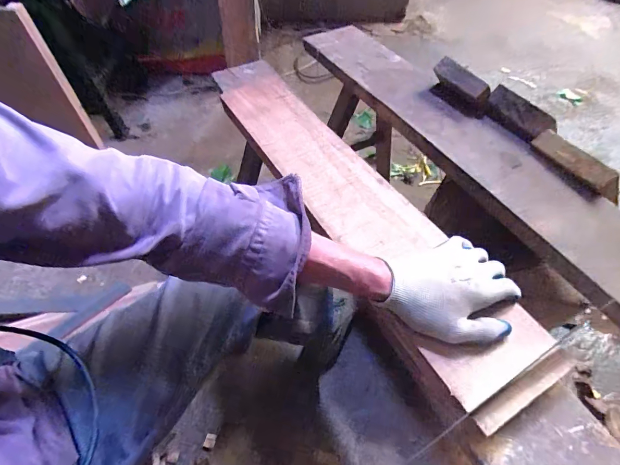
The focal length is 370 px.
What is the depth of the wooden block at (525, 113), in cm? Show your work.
Edge pixels: (492, 91), (556, 131)
Physical size ≈ 13.7 cm
Size in the image = √((556 - 492)² + (131 - 91)²) = 75 px
Distance from the camera = focal length · physical size / size in the image = 370 · 13.7 / 75 = 67.6 cm
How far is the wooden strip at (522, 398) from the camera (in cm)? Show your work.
Edge pixels: (478, 427), (568, 354)
Physical size ≈ 11.5 cm
Size in the image = √((568 - 478)² + (427 - 354)²) = 116 px
Distance from the camera = focal length · physical size / size in the image = 370 · 11.5 / 116 = 36.7 cm
